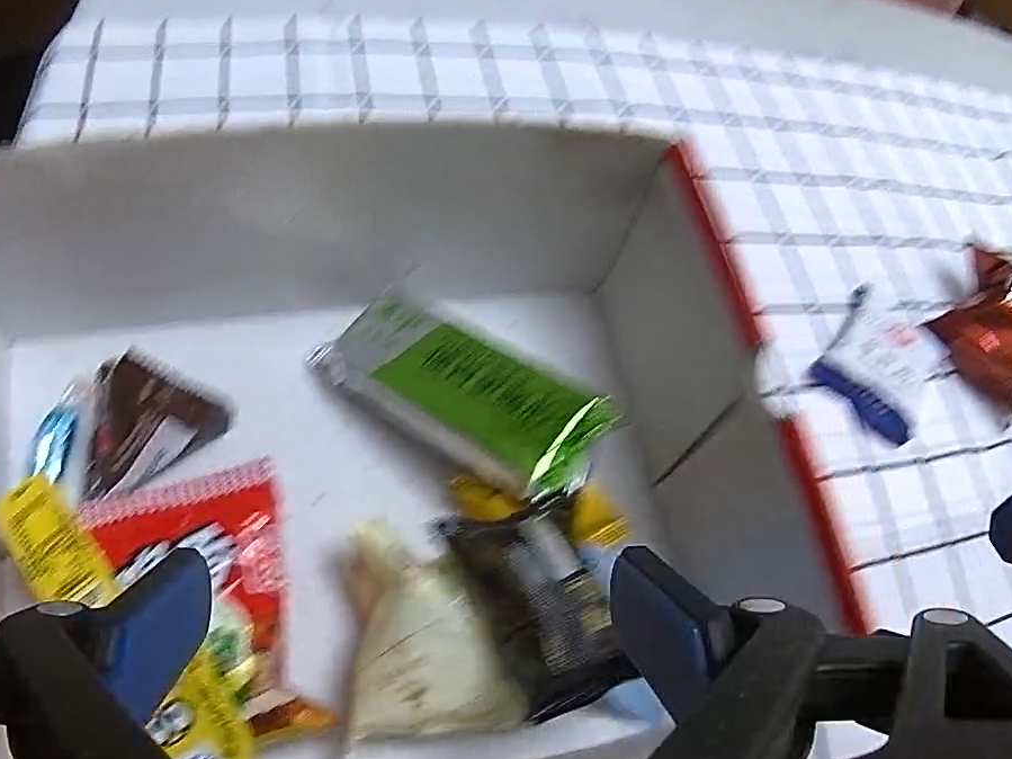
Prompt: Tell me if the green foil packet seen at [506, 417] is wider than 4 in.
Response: No.

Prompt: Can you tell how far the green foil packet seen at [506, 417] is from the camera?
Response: Maybe 314 mm.

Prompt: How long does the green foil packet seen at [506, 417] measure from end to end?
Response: Maybe 112 mm.

